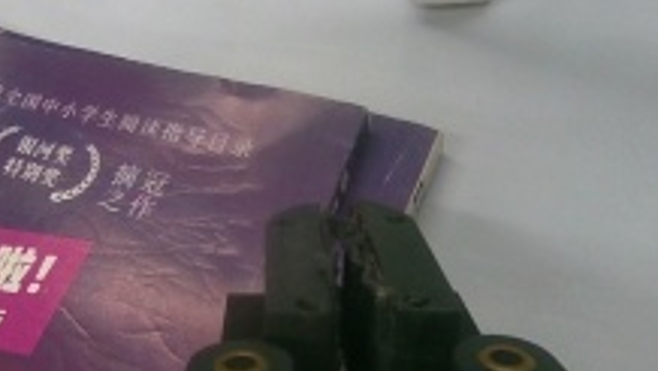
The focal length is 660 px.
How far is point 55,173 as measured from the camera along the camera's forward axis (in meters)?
0.13

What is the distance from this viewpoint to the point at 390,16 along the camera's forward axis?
6.01 inches

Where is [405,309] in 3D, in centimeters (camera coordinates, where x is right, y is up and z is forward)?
(0.8, -1.3, 7.1)

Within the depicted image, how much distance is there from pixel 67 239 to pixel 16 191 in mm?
18

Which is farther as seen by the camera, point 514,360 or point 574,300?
point 574,300

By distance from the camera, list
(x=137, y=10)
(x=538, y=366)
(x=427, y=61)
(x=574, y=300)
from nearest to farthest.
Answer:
(x=538, y=366)
(x=574, y=300)
(x=427, y=61)
(x=137, y=10)

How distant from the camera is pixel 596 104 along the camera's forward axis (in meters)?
0.13

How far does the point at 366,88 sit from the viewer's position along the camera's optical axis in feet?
0.47

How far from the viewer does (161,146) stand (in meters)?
0.13

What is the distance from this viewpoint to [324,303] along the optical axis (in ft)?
0.25

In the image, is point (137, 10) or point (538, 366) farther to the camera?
point (137, 10)

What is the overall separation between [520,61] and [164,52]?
0.08 metres

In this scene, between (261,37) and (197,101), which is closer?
(197,101)

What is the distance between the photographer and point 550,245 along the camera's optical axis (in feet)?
0.39

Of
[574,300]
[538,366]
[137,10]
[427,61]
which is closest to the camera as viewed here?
[538,366]

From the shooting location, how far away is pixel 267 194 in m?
0.11

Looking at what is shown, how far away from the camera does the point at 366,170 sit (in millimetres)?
121

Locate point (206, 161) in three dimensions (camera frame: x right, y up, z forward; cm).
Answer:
(-2.3, 0.5, 12.4)

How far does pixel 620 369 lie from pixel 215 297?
65mm

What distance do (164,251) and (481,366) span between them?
65 mm

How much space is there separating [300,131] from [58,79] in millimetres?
57

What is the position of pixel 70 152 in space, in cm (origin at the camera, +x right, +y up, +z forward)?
(-5.2, 0.7, 13.0)
